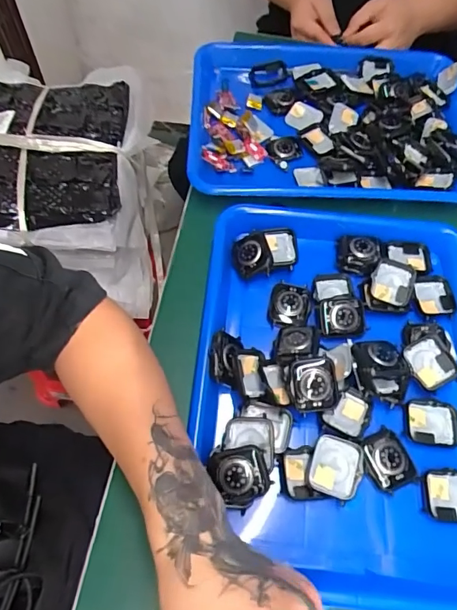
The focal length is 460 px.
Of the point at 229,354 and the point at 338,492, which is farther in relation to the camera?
the point at 229,354

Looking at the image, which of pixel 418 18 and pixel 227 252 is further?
pixel 418 18

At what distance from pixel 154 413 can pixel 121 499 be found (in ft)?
0.272

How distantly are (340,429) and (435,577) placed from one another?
119 millimetres

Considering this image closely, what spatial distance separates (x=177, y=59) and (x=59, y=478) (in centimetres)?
114.2

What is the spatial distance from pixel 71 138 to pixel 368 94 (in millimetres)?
388

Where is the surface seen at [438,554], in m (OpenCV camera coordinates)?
(0.154, 0.183, 0.334)

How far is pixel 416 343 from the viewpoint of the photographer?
39.7cm

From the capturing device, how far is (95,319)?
36.6 cm

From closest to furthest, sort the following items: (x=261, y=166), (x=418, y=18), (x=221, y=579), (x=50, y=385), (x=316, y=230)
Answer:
(x=221, y=579), (x=316, y=230), (x=261, y=166), (x=418, y=18), (x=50, y=385)

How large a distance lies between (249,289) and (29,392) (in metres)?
0.844

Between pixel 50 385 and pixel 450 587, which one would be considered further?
pixel 50 385

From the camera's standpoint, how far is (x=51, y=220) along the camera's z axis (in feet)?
1.923

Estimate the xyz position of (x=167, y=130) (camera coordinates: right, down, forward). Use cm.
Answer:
(-19.1, -54.3, 142.0)

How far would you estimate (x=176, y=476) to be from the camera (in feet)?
0.929

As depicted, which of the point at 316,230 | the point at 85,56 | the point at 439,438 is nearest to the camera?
the point at 439,438

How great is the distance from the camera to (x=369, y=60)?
0.577 meters

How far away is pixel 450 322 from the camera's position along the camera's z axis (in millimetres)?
429

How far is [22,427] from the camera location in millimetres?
552

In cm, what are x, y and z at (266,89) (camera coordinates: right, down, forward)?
(4.7, -27.0, 57.1)

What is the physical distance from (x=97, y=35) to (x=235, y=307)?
46.16 inches

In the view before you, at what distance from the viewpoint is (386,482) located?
0.352 m

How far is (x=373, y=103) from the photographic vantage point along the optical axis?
53.9cm
